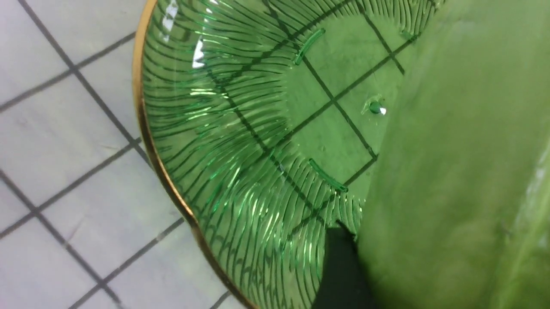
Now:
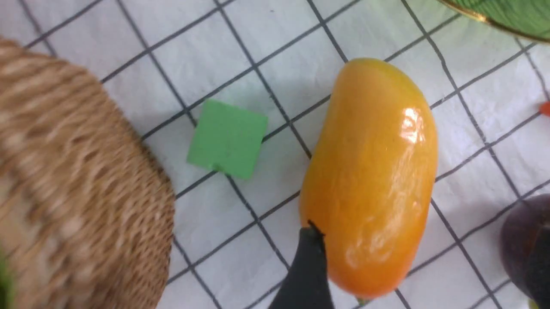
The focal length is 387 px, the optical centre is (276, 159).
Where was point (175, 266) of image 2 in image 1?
out of view
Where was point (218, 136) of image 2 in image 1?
out of view
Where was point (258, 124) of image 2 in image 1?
out of view
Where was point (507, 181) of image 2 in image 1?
out of view
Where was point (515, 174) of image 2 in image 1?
out of view
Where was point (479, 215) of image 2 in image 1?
out of view
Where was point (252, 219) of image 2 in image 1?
out of view
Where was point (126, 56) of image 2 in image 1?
out of view
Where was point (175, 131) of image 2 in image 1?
out of view
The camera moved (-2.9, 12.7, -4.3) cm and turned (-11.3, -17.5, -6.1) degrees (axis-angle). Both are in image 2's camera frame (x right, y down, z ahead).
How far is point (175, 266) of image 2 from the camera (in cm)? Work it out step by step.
Match in image 1: out of view, so can't triangulate
Estimated depth ~ 24.6 cm
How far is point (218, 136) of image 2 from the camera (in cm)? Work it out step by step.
Match in image 1: out of view, so can't triangulate
Estimated depth ~ 21.3 cm
